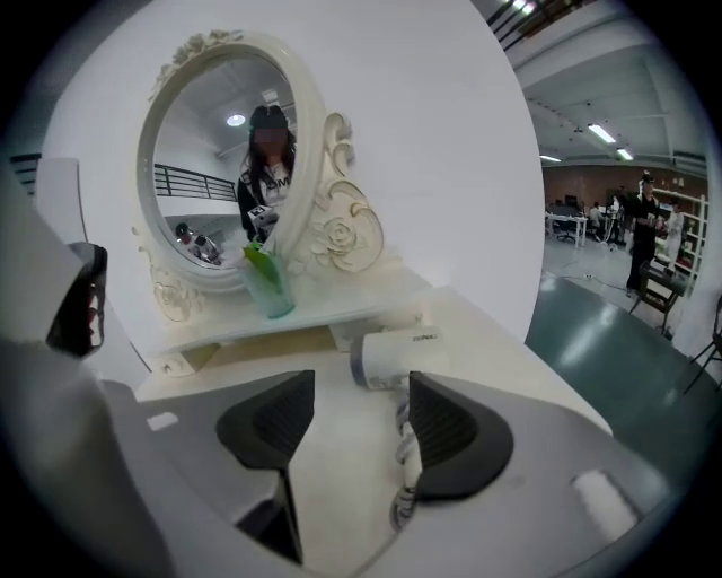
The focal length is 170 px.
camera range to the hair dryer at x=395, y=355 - 188 mm
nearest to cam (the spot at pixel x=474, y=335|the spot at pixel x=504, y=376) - the spot at pixel x=504, y=376
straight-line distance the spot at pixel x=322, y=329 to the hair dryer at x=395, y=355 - 210 mm
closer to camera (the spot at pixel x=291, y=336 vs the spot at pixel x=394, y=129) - the spot at pixel x=394, y=129
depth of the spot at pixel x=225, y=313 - 336 mm
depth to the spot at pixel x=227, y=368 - 297 mm
